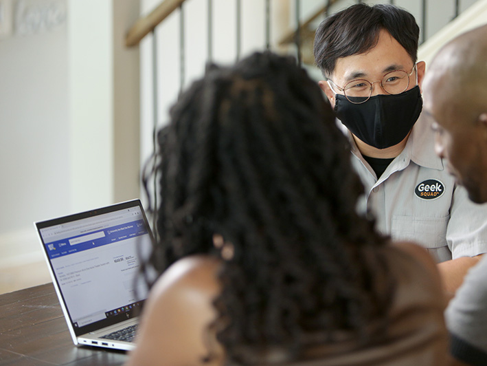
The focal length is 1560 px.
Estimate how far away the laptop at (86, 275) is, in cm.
260.8
